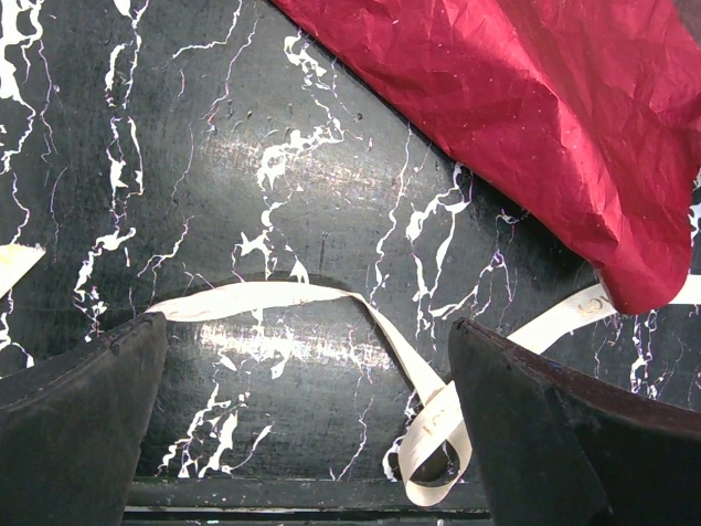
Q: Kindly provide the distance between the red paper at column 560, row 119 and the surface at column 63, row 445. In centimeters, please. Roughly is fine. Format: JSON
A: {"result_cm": 29}
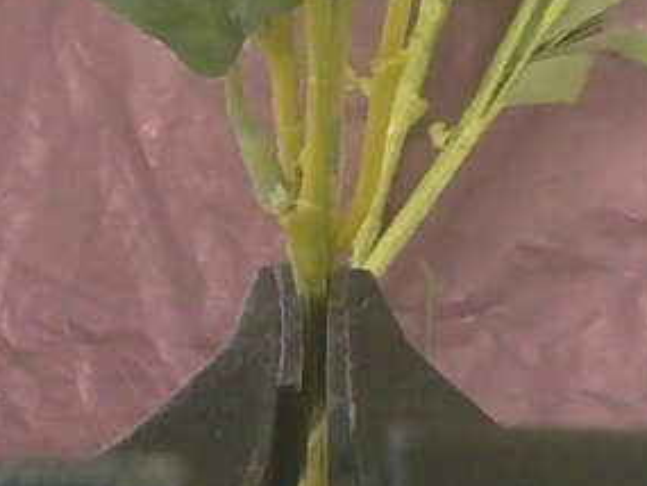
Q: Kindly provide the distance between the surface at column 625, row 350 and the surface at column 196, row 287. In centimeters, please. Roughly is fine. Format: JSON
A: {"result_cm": 13}
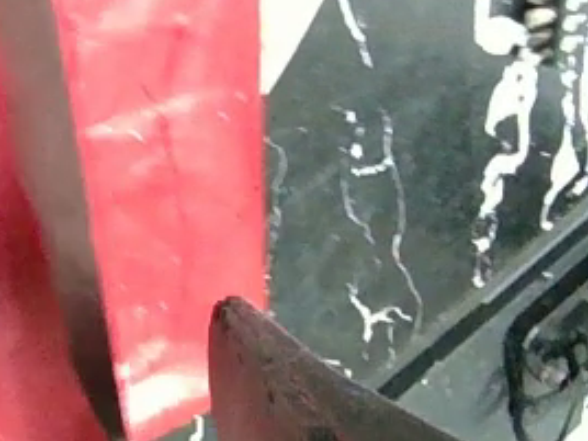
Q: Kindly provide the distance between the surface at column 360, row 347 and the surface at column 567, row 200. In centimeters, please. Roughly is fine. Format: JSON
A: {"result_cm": 11}
